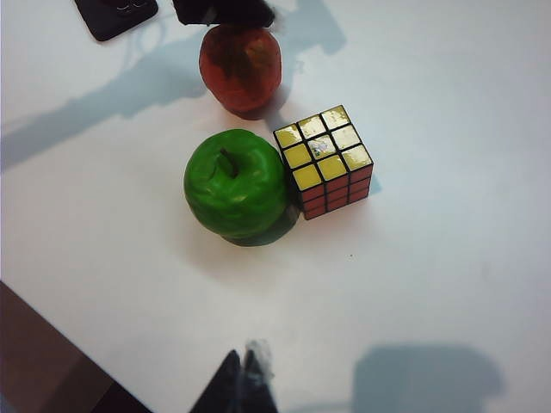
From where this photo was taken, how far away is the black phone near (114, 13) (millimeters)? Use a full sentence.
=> From the lens, the black phone near (114, 13) is about 436mm away.
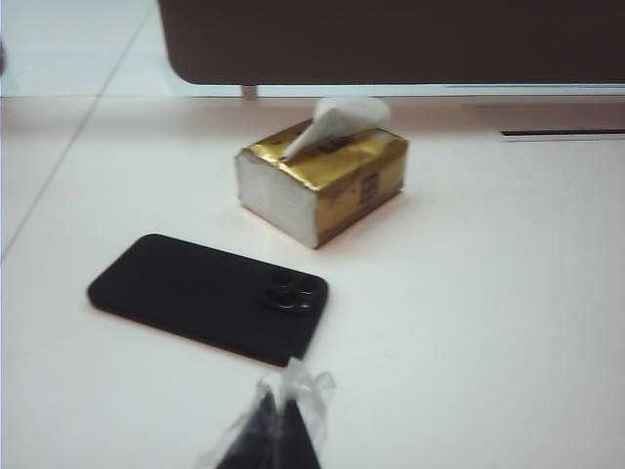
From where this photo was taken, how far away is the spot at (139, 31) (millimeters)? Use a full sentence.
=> From the lens, the spot at (139, 31) is about 851mm away.
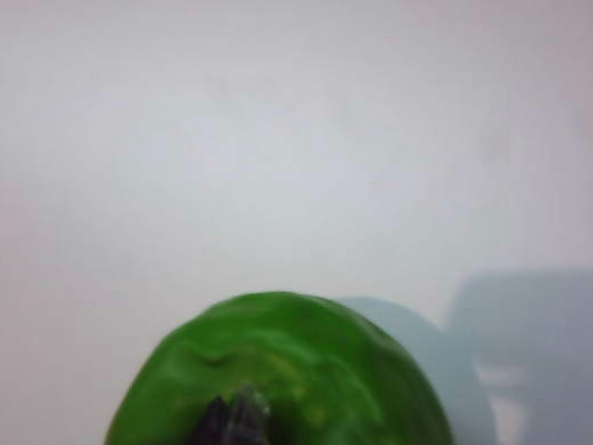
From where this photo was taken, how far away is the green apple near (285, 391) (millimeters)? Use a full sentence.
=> From the lens, the green apple near (285, 391) is about 102mm away.
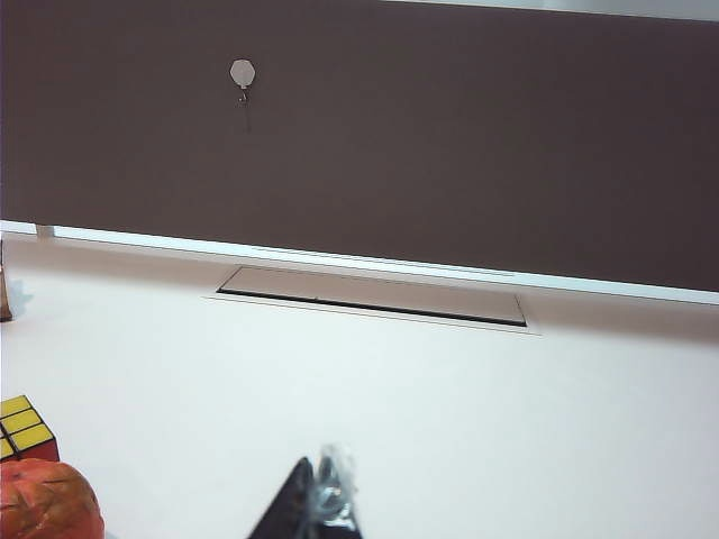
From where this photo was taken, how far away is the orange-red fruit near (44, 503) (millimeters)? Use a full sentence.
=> From the lens, the orange-red fruit near (44, 503) is about 231mm away.
